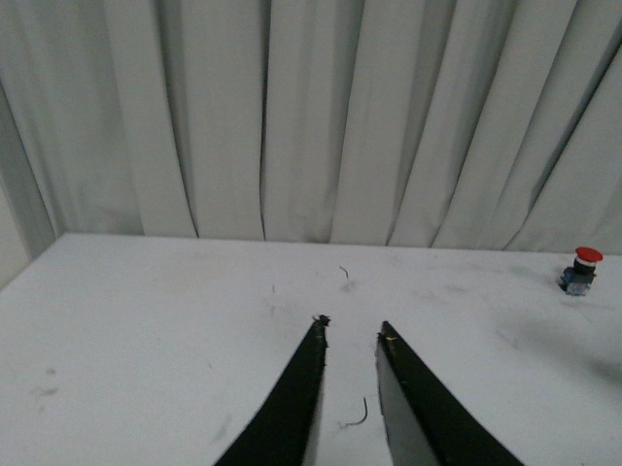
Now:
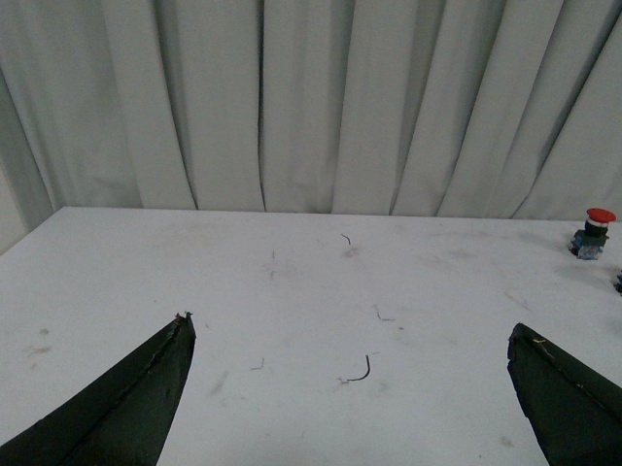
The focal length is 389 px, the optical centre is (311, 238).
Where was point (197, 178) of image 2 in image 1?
[199, 208]
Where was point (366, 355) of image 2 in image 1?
[364, 398]
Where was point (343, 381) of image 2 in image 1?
[342, 425]
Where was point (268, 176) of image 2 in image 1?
[269, 207]
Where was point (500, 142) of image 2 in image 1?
[494, 181]
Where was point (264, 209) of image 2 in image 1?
[264, 238]
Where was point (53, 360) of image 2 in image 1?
[61, 403]
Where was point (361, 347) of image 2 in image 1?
[358, 388]
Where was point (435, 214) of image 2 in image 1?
[431, 245]
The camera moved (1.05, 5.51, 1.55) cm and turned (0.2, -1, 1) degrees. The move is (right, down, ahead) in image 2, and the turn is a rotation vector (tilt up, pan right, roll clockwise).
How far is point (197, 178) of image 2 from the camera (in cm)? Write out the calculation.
Match in image 1: (199, 208)
Lens distortion: small
With the camera's turn undone = (199, 208) rotated by (-0.2, 1, -1) degrees = (206, 211)
Shift in y = 211 - 178 = 33 px
Pixels from centre = 211 - 238 = -27 px
Depth = (focal length * move down - pixels from centre * move ahead) / shift = (389 * 5.51 - (-27) * 1.55) / 33 = (2143.39 - (-41.85)) / 33 = 2185.24 / 33 = 66.2 cm
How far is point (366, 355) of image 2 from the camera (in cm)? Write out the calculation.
Match in image 1: (364, 398)
Lens distortion: small
With the camera's turn undone = (364, 398) rotated by (-0.2, 1, -1) degrees = (374, 399)
Shift in y = 399 - 355 = 44 px
Pixels from centre = 399 - 238 = 161 px
Depth = (focal length * move down - pixels from centre * move ahead) / shift = (389 * 5.51 - 161 * 1.55) / 44 = (2143.39 - 249.55) / 44 = 1893.84 / 44 = 43.0 cm
